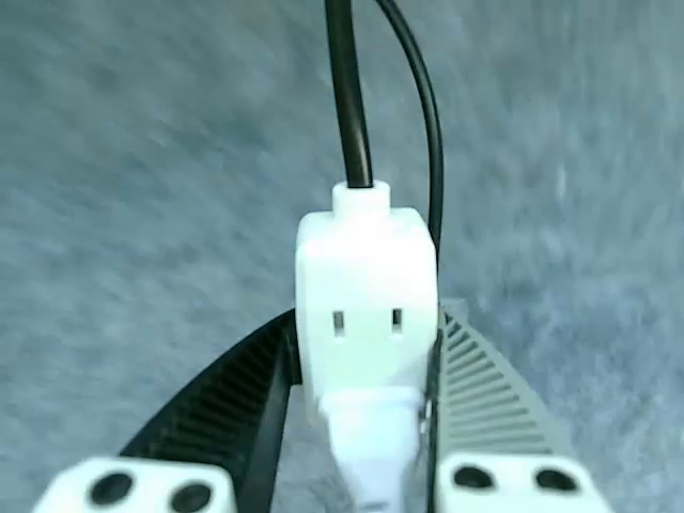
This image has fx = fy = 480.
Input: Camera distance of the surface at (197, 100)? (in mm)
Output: 152
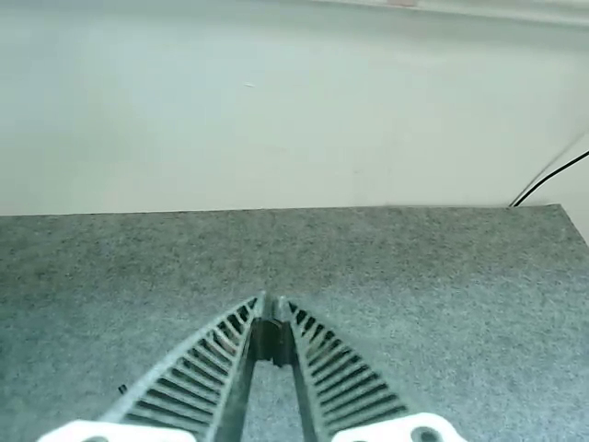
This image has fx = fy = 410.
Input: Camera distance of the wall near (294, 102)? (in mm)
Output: 342
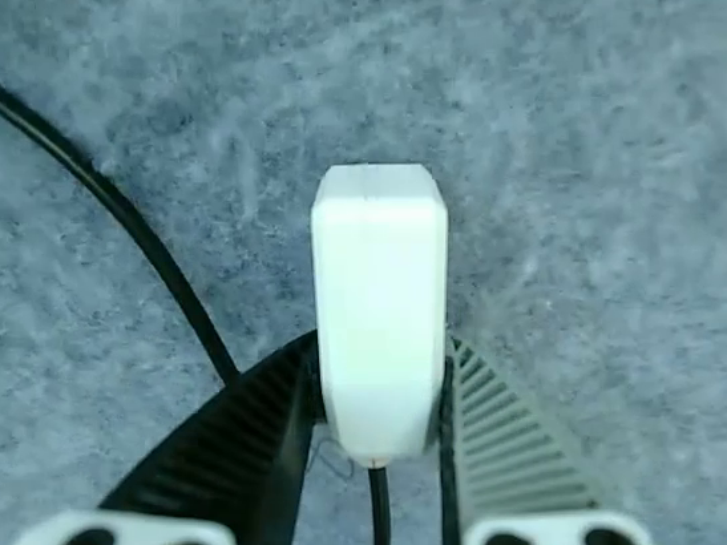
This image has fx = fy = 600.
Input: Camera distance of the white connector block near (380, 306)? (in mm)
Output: 102
